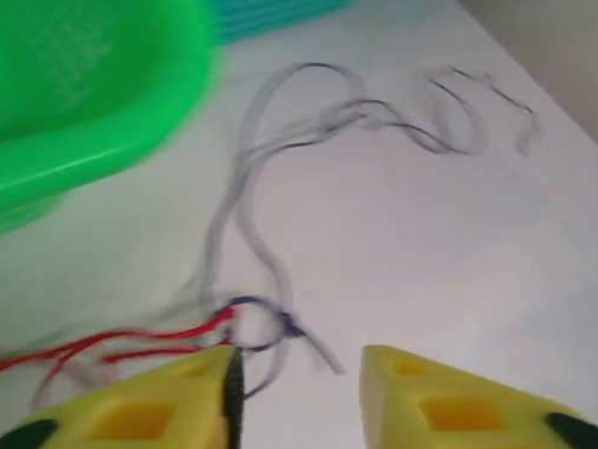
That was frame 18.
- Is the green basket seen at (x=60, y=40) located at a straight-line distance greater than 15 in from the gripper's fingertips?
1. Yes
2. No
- 2
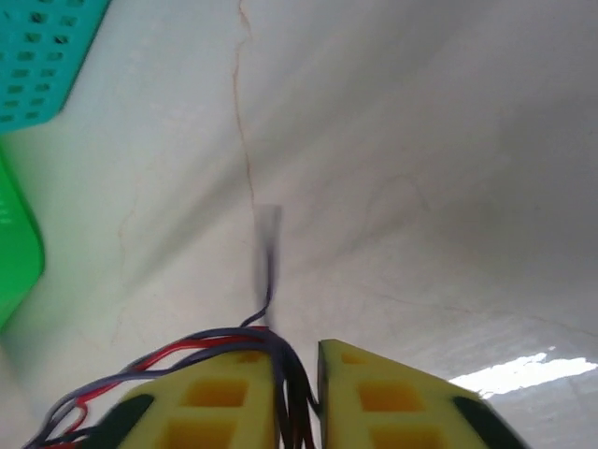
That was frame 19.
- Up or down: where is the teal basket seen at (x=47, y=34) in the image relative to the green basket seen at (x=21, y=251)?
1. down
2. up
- 2
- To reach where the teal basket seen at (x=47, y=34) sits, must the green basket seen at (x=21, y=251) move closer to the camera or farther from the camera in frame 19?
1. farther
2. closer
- 2
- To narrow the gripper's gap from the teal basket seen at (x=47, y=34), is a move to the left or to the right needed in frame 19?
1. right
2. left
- 2
